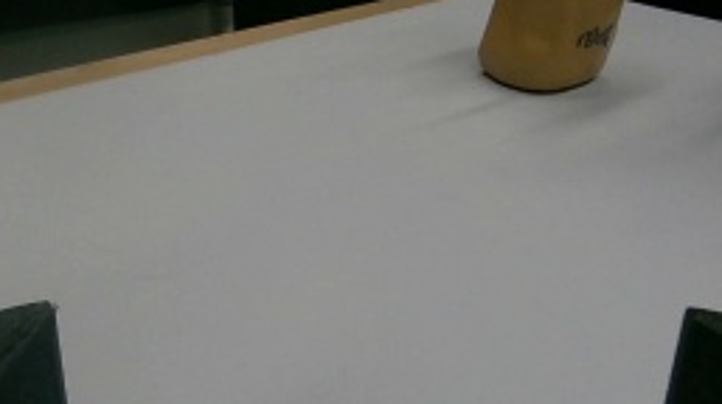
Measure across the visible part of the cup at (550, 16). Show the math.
True size ~ 7.6 cm
Edges: (496, 0), (614, 36)
Size in pixels = sqrt((614 - 496)**2 + (36 - 0)**2) = 123 px
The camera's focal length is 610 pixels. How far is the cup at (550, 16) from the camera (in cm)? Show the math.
Depth = focal length * true size / size in pixels = 610 * 7.6 / 123 = 37.7 cm
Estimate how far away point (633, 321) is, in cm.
22.0
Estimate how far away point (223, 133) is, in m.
0.34
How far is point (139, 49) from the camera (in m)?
1.71
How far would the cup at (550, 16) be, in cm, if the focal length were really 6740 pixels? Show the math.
Depth = focal length * true size / size in pixels = 6740 * 7.6 / 123 = 416.5 cm
